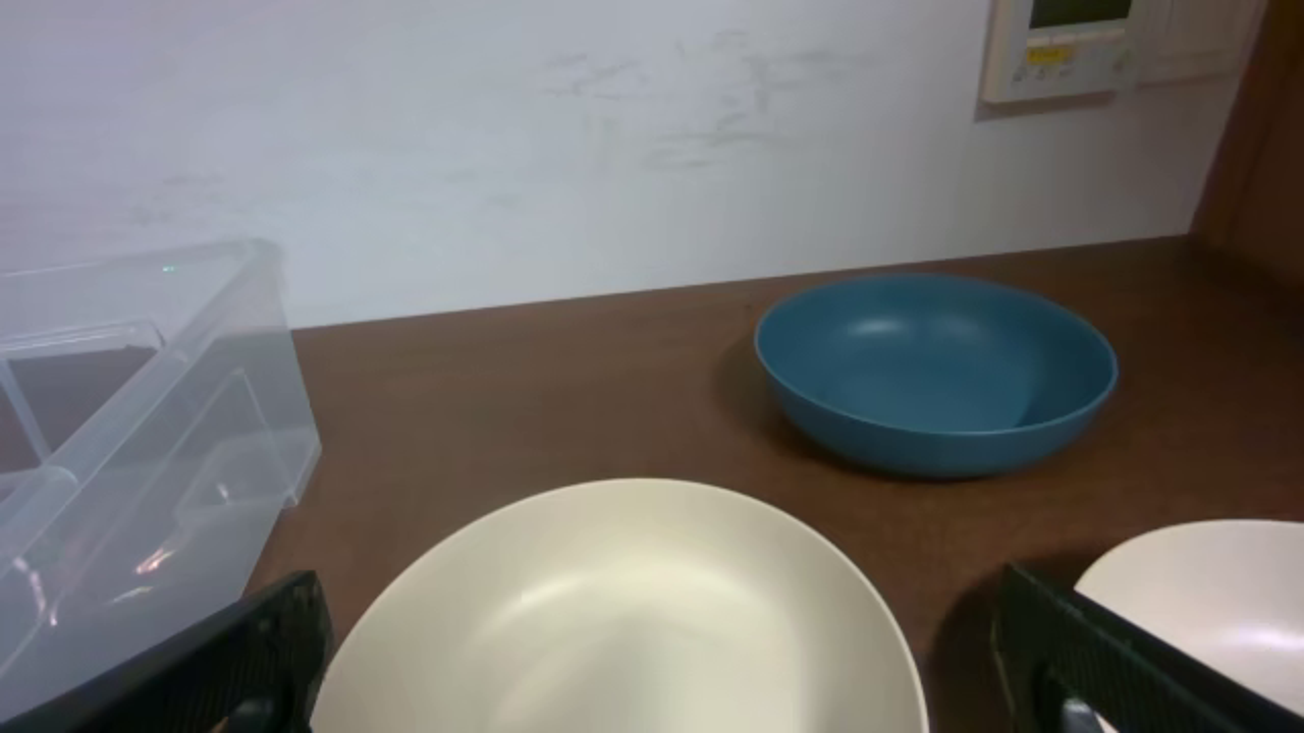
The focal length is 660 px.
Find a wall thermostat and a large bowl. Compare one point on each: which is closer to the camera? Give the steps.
Wall thermostat: at (1062, 51), depth ≈ 55.1 cm
Large bowl: at (636, 607), depth ≈ 29.6 cm
Comparison: 29.6 < 55.1
Answer: large bowl
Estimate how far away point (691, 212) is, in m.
0.599
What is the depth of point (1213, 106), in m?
0.585
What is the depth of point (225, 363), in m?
0.329
